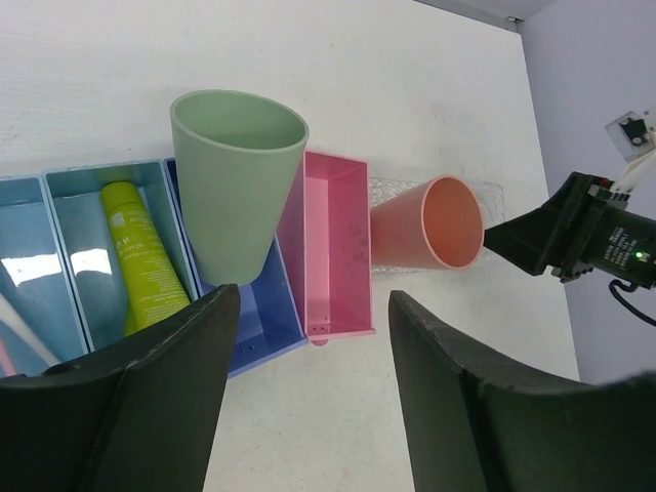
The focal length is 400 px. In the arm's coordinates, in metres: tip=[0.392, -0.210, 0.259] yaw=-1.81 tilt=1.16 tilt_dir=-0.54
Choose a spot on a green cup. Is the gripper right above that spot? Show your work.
Green cup: at (242, 189)
Spot straight below the gripper: (165, 310)
Gap right in the image ≈ 0.008 m
Gap up in the image ≈ 0.070 m
Image right, in the arm's axes = (cos(yaw), sin(yaw)) = (cos(-1.81), sin(-1.81)) = (-0.237, -0.972)
Image up, in the arm's axes = (-sin(yaw), cos(yaw)) = (0.972, -0.237)
Move = gap right × image right + gap up × image up = 0.008 × (-0.237, -0.972) + 0.070 × (0.972, -0.237) = (0.066, -0.024) m
Goal = tip + move = (0.392, -0.210) + (0.066, -0.024) = (0.458, -0.234) m
Length of the move = √(0.066² + (-0.024)²) = 0.070 m
Lined up (within 0.02 m)? 0.070 ≥ 0.02, so no
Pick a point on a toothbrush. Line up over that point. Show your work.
Toothbrush: at (37, 343)
Spot straight below the gripper: (165, 310)
Gap right in the image ≈ -0.087 m
Gap up in the image ≈ -0.025 m
Image right, in the arm's axes = (cos(yaw), sin(yaw)) = (cos(-1.81), sin(-1.81)) = (-0.237, -0.972)
Image up, in the arm's axes = (-sin(yaw), cos(yaw)) = (0.972, -0.237)
Move = gap right × image right + gap up × image up = -0.087 × (-0.237, -0.972) + (-0.025) × (0.972, -0.237) = (-0.004, 0.090) m
Goal = tip + move = (0.392, -0.210) + (-0.004, 0.090) = (0.388, -0.120) m
Length of the move = √((-0.004)² + 0.090²) = 0.090 m
Already lined up (within 0.02 m)? 0.090 ≥ 0.02, so no
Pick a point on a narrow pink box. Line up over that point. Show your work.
Narrow pink box: at (324, 235)
Spot straight below the gripper: (165, 310)
Gap right in the image ≈ 0.155 m
Gap up in the image ≈ 0.084 m
Image right, in the arm's axes = (cos(yaw), sin(yaw)) = (cos(-1.81), sin(-1.81)) = (-0.237, -0.972)
Image up, in the arm's axes = (-sin(yaw), cos(yaw)) = (0.972, -0.237)
Move = gap right × image right + gap up × image up = 0.155 × (-0.237, -0.972) + 0.084 × (0.972, -0.237) = (0.045, -0.171) m
Goal = tip + move = (0.392, -0.210) + (0.045, -0.171) = (0.437, -0.381) m
Length of the move = √(0.045² + (-0.171)²) = 0.177 m
Already lined up (within 0.02 m)? 0.177 ≥ 0.02, so no
